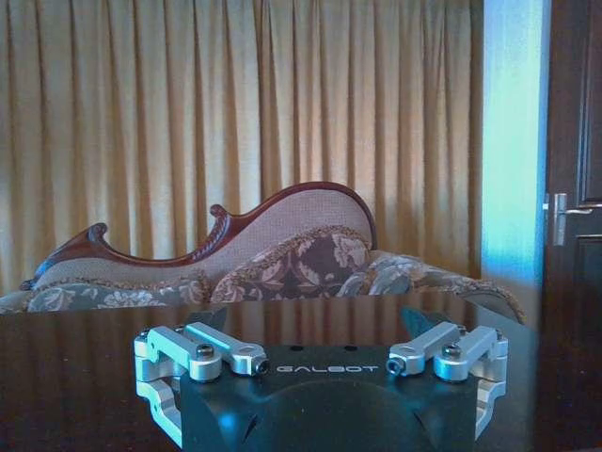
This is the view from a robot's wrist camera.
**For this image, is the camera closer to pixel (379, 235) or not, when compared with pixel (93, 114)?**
Nope.

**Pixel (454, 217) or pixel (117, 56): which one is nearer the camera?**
Pixel (117, 56).

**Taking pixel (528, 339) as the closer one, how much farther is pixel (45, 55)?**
165 cm.

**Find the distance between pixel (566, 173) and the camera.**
165 cm.

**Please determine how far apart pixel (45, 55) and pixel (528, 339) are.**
268 cm.

